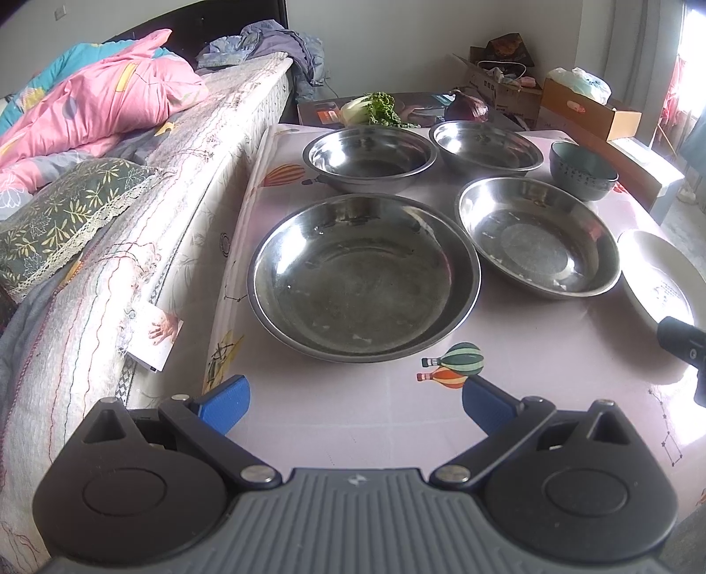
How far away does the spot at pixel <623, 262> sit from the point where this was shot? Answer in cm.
The camera is 27.3 centimeters from the spot at pixel <623, 262>.
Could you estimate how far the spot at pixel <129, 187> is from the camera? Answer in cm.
Looks like 34.3 centimeters.
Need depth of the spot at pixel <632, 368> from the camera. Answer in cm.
Maybe 22.9 centimeters.
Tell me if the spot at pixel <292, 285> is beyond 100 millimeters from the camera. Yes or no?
Yes
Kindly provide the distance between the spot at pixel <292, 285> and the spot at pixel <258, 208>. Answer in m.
~0.158 meters
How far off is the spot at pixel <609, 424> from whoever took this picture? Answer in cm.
Roughly 6.9 centimeters.
